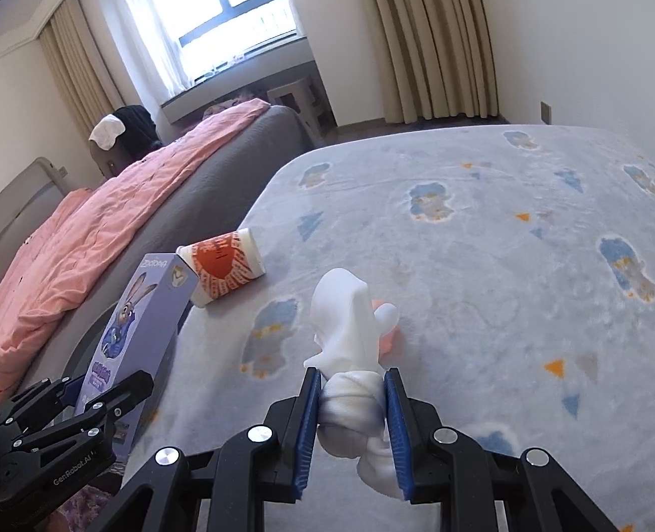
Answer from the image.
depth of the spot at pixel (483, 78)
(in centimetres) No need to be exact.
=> approx. 138 centimetres
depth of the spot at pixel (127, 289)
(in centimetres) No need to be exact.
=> approx. 20 centimetres
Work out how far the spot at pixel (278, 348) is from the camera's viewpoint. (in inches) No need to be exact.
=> approx. 10 inches
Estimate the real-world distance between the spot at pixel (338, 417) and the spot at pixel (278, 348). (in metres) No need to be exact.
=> approx. 0.16 metres
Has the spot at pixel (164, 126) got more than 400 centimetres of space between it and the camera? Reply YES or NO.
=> NO
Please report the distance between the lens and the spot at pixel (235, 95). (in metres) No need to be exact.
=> approx. 2.10 metres
